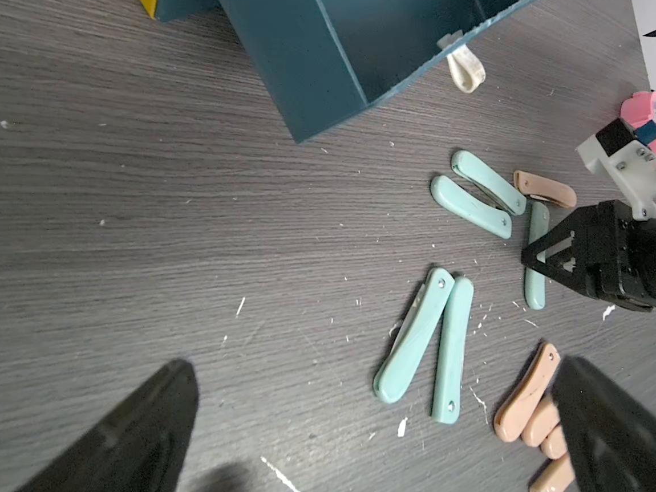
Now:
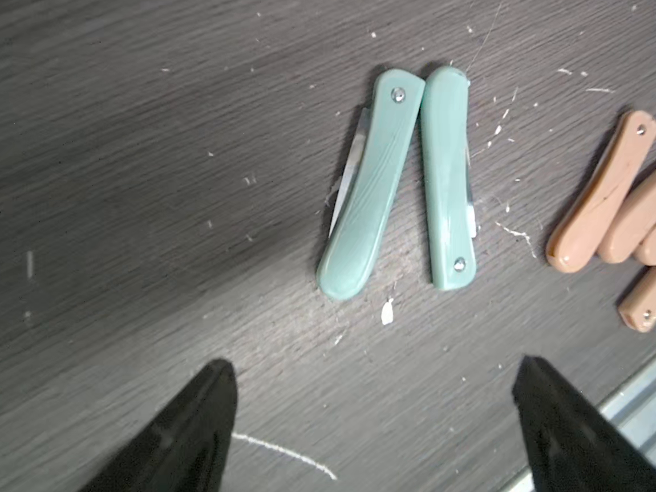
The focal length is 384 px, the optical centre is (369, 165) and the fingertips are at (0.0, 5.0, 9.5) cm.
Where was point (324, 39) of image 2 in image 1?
[412, 238]
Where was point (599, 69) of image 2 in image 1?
[532, 310]
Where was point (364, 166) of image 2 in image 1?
[417, 316]
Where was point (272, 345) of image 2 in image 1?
[336, 423]
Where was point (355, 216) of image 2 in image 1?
[407, 346]
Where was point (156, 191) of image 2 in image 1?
[314, 288]
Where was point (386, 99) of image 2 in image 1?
[435, 283]
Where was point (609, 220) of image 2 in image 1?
[531, 411]
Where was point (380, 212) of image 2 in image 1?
[420, 349]
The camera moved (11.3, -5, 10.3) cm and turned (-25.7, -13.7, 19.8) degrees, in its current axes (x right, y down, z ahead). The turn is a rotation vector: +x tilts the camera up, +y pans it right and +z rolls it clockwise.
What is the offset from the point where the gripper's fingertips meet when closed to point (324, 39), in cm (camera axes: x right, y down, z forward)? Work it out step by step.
In image 1: (412, 238)
Lens distortion: small
Corrected for the turn = (412, 238) rotated by (25.7, 13.7, -19.8) degrees = (505, 26)
Shift in x = 505 - 324 = 181 px
Pixels from centre = 505 - 369 = 136 px
Depth = (focal length * move right - pixels from centre * move ahead) / shift = (384 * 11.3 - 136 * 10.3) / 181 = (4339.2 - 1400.8) / 181 = 2938.4 / 181 = 16.2 cm
Right of the camera: about -1.9 cm
Down from the camera: about -5.0 cm
From the fingertips = (right, down, depth) - fingertips = (-1.9, -5.0, 16.2) - (0.0, 5.0, 9.5) = (-1.9, -10.0, 6.7) cm
Between the fingers? no
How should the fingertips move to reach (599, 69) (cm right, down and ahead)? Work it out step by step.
In image 1: (532, 310)
Lens distortion: small
Corrected for the turn = (532, 310) rotated by (25.7, 13.7, -19.8) degrees = (662, 54)
Shift in x = 662 - 599 = 63 px
Pixels from centre = 662 - 369 = 293 px
Depth = (focal length * move right - pixels from centre * move ahead) / shift = (384 * 11.3 - 293 * 10.3) / 63 = (4339.2 - 3017.9) / 63 = 1321.3 / 63 = 21.0 cm
Right of the camera: about 12.6 cm
Down from the camera: about -4.9 cm
From the fingertips = (right, down, depth) - fingertips = (12.6, -4.9, 21.0) - (0.0, 5.0, 9.5) = (12.6, -9.9, 11.5) cm
Between the fingers? no
